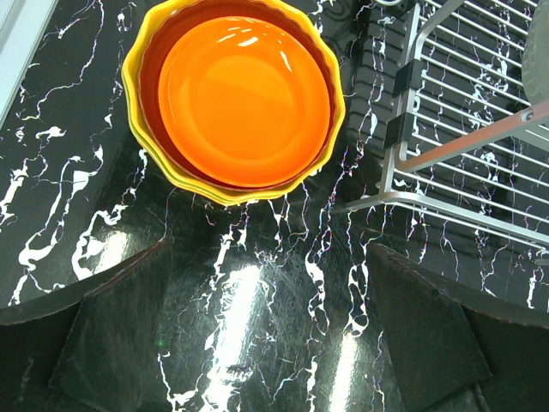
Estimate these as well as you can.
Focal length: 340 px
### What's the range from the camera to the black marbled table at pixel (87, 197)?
Around 30.1 centimeters.

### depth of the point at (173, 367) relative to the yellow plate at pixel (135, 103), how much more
Around 4.3 centimeters.

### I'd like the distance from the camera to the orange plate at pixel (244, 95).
Around 29.5 centimeters.

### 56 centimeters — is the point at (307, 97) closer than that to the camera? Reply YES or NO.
YES.

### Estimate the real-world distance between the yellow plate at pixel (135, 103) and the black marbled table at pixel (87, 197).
Around 10.1 centimeters.

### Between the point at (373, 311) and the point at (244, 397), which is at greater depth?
The point at (373, 311).

